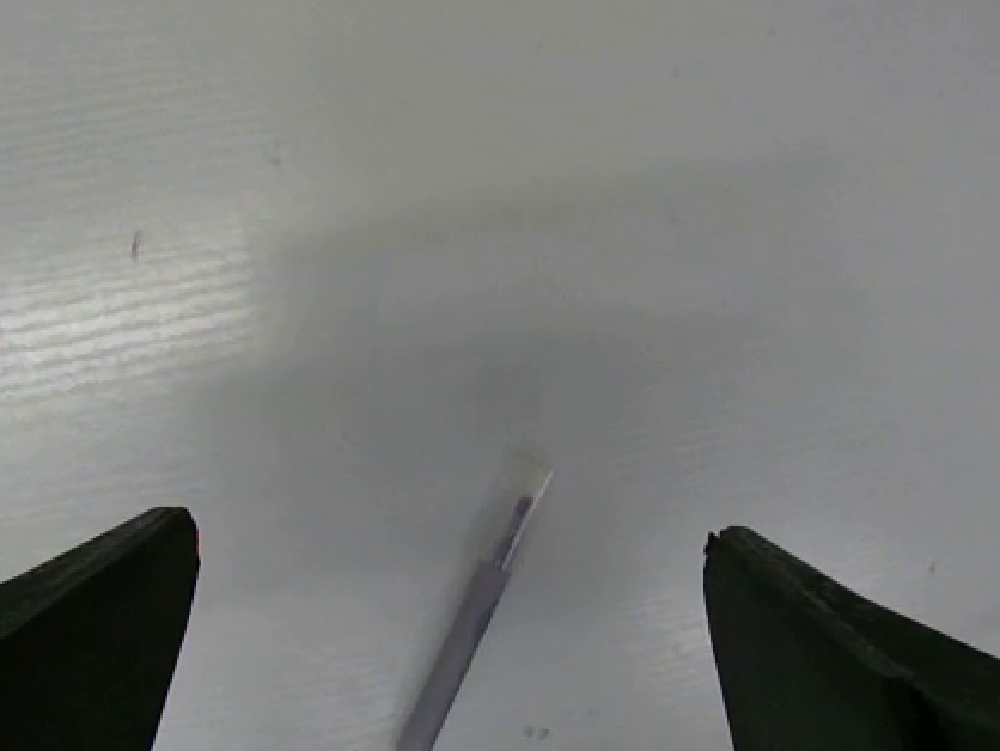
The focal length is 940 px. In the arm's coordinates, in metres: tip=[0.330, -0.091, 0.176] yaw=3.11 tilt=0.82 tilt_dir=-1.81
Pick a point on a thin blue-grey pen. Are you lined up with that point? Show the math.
Thin blue-grey pen: at (491, 577)
Going straight down, the gripper lands at: (362, 439)
Gap right in the image: about 0.044 m
Gap up in the image: about -0.048 m
Image right, in the arm's axes = (cos(yaw), sin(yaw)) = (cos(3.11), sin(3.11)) = (-1.000, 0.032)
Image up, in the arm's axes = (-sin(yaw), cos(yaw)) = (-0.032, -1.000)
Move = gap right * image right + gap up * image up = 0.044 * (-1.000, 0.032) + (-0.048) * (-0.032, -1.000) = (-0.042, 0.049) m
New position = tip + move = (0.330, -0.091) + (-0.042, 0.049) = (0.288, -0.042) m
Length of the move = sqrt((-0.042)^2 + 0.049^2) = 0.065 m
Lined up (within 0.02 m)? 0.065 >= 0.02, so no
